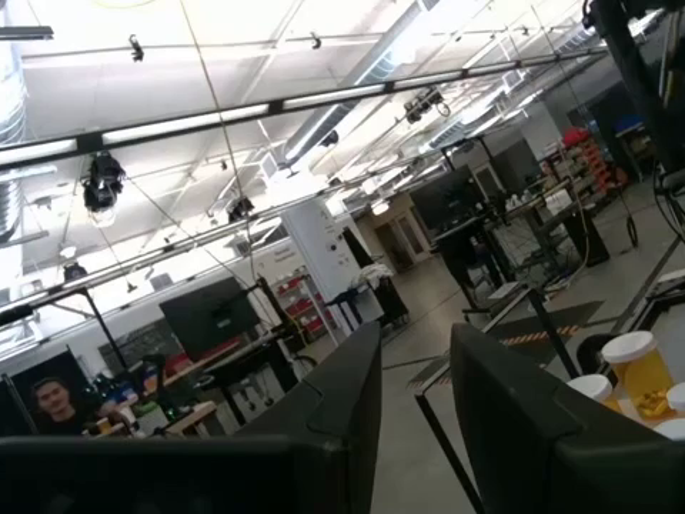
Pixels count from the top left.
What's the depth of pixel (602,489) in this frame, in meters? 0.044m
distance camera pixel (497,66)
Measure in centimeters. 457.2cm
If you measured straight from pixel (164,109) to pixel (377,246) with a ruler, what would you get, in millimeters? 2760mm
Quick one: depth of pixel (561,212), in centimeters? 378.9cm
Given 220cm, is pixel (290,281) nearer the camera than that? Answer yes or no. no
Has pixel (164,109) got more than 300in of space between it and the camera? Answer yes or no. no
